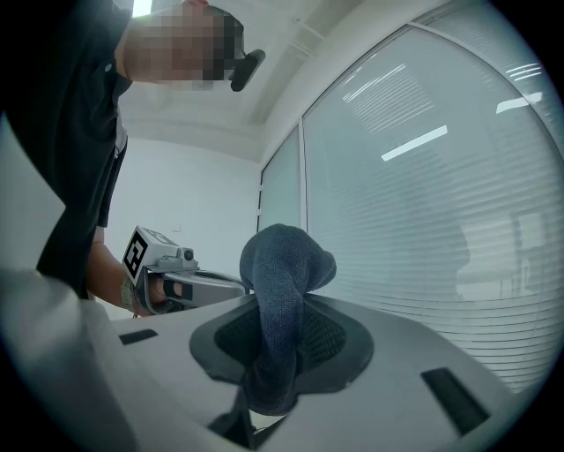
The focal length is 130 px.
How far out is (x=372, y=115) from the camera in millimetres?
425

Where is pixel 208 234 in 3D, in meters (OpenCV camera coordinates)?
(-0.817, 0.096, 1.362)

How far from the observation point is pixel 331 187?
63.7 cm

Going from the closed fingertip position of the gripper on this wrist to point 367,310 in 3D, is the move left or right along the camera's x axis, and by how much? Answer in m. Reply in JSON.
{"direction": "right", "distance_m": 0.057}

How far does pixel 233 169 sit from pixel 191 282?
1.762m

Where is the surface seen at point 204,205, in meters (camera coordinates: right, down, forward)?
(-0.893, -0.233, 1.385)

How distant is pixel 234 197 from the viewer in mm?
1561

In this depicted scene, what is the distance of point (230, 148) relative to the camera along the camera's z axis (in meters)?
1.657

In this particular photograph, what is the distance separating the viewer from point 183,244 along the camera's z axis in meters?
1.225

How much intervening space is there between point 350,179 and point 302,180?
0.356 m

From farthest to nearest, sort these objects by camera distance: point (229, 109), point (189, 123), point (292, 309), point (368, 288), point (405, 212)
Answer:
point (229, 109) > point (189, 123) > point (368, 288) > point (405, 212) > point (292, 309)

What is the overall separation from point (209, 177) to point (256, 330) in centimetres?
175.4

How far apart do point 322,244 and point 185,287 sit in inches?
24.27

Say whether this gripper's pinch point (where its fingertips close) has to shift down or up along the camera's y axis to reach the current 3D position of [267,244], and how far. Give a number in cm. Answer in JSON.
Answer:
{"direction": "up", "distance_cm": 4.0}

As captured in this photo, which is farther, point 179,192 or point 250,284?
point 179,192

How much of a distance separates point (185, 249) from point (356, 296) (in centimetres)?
56.7

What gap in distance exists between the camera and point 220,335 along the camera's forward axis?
52 mm

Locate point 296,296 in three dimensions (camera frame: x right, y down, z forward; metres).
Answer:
(0.009, 0.047, 0.083)

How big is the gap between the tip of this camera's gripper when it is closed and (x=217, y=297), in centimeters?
7.8

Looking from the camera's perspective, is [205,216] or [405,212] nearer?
[405,212]

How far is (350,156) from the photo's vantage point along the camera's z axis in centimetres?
54.3

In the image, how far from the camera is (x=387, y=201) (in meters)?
0.389

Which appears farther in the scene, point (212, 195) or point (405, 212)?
point (212, 195)

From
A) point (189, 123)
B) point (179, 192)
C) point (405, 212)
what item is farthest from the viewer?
point (189, 123)

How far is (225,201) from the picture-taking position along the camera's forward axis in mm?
1500

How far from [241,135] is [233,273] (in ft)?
6.452

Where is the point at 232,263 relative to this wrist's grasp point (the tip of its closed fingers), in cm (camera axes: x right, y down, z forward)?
(-55.7, 37.2, 131.1)
